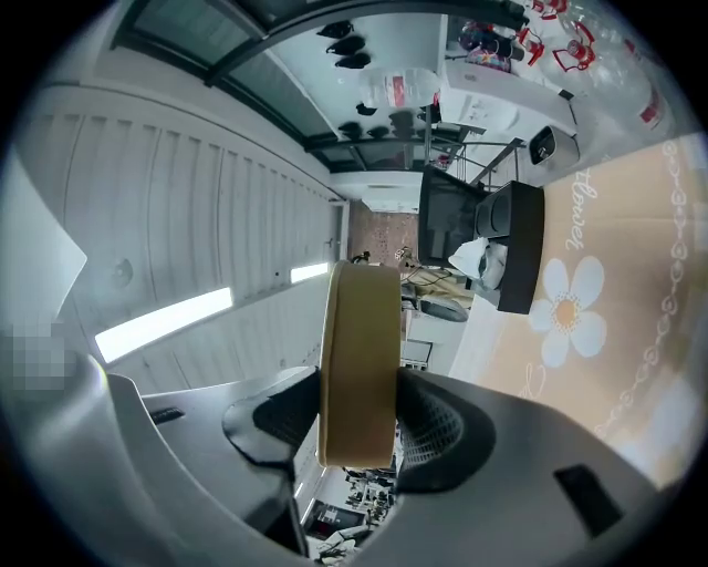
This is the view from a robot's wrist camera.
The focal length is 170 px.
Prompt: Is the spot at (319, 297) less than 2 metres away from where the picture was taken?
Response: No.

Prompt: How far does the spot at (264, 343) lie from the point of view of this shot? (in metres) No need to be exact.
Response: 2.9 metres.

Prompt: I need to know which of the spot at (298, 234) and the spot at (228, 364) is farther from the camera.
Response: The spot at (298, 234).

Prompt: Which is farther from the spot the photo was taken from, the spot at (291, 297) or the spot at (246, 205)?
Response: The spot at (291, 297).

Prompt: What's the straight distance from the spot at (239, 166) over to the spot at (298, 234)? (in metres) No need to be exact.
Response: 1.8 metres.

Prompt: How far are the spot at (319, 297) and the spot at (291, 297) from each other? (in metres) No need to be exact.
Response: 1.4 metres.

Prompt: Distance of the spot at (239, 166) from the lens? (in metres) No need to be exact.
Response: 1.8 metres.

